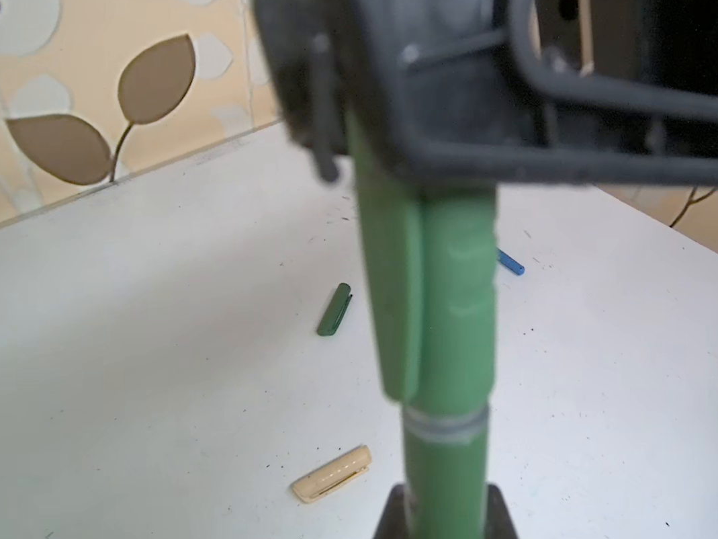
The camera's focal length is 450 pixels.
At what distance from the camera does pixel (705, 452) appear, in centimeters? 35.1
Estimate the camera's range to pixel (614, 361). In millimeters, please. 413
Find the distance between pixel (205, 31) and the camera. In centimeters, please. 59.3
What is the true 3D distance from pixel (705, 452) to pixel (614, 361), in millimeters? 103
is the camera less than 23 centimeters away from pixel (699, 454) no
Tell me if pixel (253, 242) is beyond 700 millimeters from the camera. no
